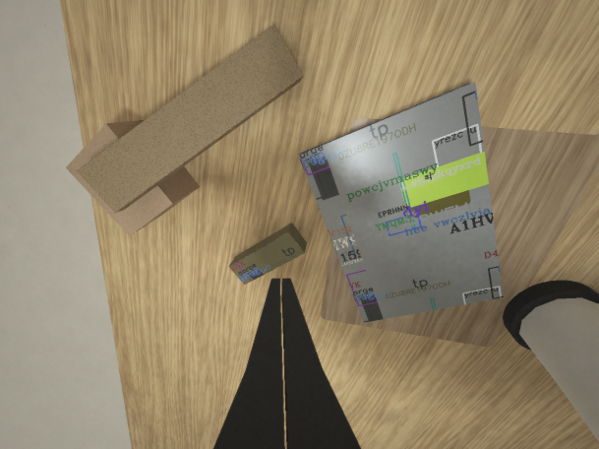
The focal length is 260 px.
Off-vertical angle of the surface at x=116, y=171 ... 69°
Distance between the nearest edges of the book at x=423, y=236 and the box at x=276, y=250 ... 3.0 cm
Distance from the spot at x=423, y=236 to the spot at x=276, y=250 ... 15.5 cm
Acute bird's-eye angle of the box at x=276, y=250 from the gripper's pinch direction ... 37°
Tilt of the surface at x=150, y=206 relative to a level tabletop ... 0°
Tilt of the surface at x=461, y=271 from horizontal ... 0°
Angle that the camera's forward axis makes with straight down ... 25°
